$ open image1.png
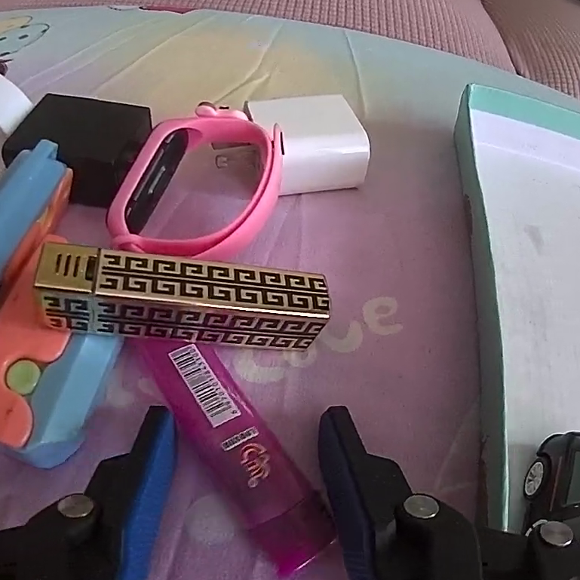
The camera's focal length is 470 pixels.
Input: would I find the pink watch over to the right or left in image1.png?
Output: Left
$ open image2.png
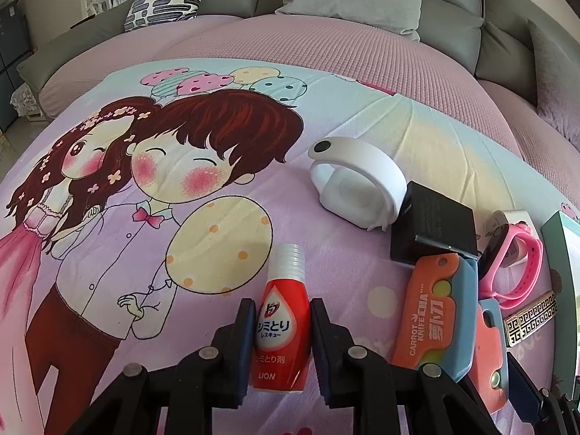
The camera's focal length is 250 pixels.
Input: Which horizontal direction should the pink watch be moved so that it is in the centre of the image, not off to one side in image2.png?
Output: Left
